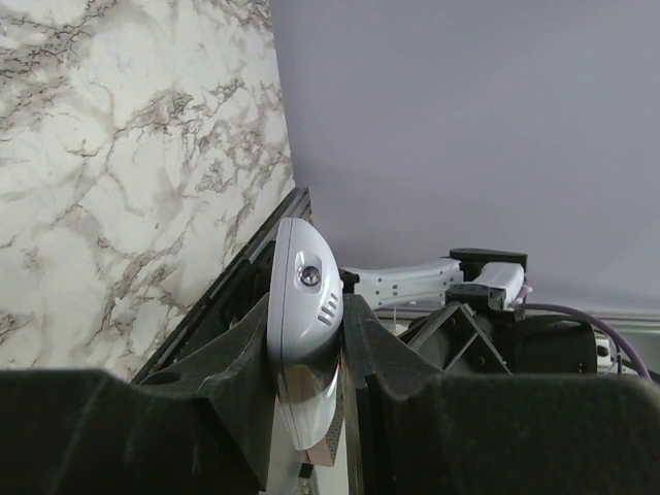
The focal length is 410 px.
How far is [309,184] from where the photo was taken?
0.817 meters

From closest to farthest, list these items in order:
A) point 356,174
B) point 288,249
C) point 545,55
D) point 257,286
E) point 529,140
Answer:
point 288,249 < point 257,286 < point 545,55 < point 529,140 < point 356,174

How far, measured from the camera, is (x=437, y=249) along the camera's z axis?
2.741 ft

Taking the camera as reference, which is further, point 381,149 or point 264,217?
point 381,149

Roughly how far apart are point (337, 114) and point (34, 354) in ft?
1.988

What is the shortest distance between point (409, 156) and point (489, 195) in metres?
0.168

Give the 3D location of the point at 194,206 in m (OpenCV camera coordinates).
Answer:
(-0.154, -0.051, 0.449)

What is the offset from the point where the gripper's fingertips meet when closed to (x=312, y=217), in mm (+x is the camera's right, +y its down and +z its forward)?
(-35, -93, 704)

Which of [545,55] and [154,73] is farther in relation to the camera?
[545,55]

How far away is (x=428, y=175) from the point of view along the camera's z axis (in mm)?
763

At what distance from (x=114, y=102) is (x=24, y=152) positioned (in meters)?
0.097

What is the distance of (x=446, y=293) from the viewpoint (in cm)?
40.7

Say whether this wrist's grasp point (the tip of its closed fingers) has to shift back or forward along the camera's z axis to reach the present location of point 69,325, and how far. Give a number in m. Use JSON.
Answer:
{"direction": "forward", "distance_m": 0.143}

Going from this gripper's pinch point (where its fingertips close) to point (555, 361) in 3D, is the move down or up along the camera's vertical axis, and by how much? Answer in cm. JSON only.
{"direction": "down", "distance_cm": 6.7}

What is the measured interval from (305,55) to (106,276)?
21.06 inches

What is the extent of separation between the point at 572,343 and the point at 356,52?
57.0cm

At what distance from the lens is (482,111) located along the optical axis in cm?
68.9

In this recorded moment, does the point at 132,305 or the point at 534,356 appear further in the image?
the point at 132,305

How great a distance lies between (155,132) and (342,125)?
0.426 meters

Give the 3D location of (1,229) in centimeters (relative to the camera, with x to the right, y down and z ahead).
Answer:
(-20.2, -1.4, 24.4)

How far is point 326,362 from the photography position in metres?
0.118

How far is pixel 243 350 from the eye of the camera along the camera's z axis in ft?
0.297

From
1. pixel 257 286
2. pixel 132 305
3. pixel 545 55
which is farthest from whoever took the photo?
pixel 545 55

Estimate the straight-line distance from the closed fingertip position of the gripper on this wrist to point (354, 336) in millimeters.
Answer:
51

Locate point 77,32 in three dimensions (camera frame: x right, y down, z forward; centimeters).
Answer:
(-18.8, -16.2, 29.4)

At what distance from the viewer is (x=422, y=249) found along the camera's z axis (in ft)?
2.765

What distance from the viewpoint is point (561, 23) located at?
23.82 inches
